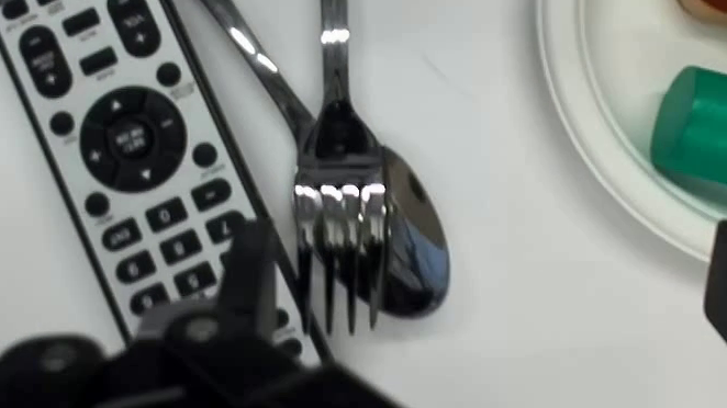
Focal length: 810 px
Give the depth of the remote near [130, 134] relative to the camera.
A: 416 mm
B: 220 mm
B

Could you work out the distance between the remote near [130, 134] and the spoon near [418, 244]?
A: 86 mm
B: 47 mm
A

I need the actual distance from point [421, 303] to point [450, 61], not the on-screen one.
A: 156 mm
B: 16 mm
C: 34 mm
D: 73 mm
D

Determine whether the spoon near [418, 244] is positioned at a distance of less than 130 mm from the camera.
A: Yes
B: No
B

